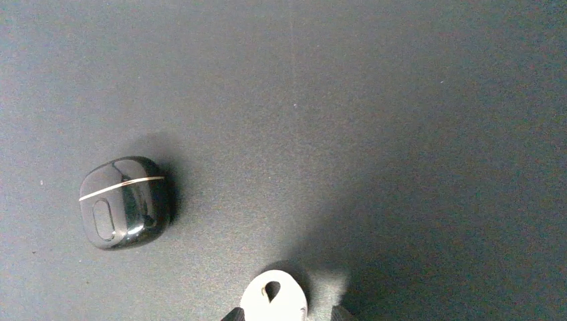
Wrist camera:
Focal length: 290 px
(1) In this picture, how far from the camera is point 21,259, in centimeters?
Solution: 22.1
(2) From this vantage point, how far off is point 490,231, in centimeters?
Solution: 8.8
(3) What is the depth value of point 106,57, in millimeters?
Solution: 173
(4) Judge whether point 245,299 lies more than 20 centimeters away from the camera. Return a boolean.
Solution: False
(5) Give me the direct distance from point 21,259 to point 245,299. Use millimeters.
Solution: 210
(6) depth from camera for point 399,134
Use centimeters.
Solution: 10.0
